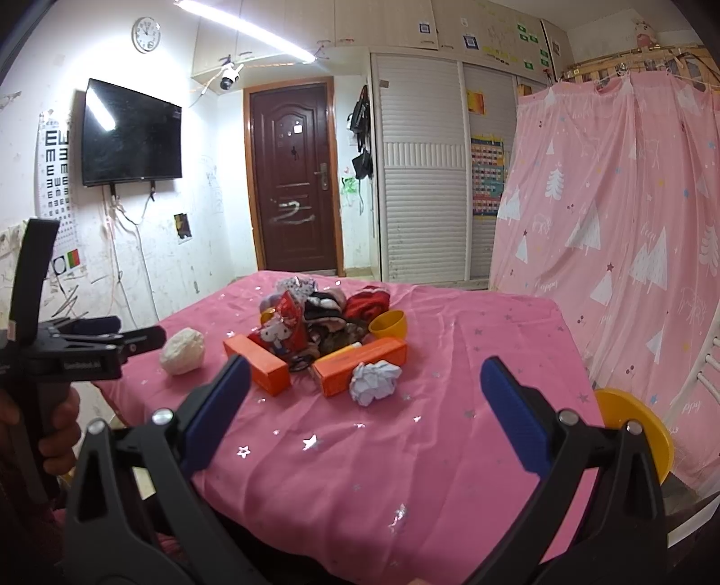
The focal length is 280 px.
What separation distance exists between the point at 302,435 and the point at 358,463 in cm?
4.9

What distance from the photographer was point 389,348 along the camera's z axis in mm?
254

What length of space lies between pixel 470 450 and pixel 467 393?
0.07 meters

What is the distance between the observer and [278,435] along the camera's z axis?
0.18 metres

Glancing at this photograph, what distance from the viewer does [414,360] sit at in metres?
0.28

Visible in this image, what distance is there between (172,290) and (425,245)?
196.9 cm

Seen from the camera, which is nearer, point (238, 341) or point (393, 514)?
point (393, 514)

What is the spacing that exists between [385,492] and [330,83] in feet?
9.62

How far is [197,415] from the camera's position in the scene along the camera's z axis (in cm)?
6.5

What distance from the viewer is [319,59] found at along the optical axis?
1.56m

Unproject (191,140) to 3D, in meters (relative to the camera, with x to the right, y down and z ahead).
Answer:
(-1.459, -1.206, 1.762)

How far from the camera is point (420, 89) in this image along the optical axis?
1762 millimetres

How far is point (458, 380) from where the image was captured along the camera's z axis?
9.41 inches

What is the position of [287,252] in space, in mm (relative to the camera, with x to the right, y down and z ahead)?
(-813, -329, 2814)

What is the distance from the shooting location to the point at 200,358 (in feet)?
0.81

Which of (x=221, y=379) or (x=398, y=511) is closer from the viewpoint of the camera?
(x=221, y=379)

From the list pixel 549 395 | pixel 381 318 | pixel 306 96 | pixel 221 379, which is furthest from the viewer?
pixel 306 96
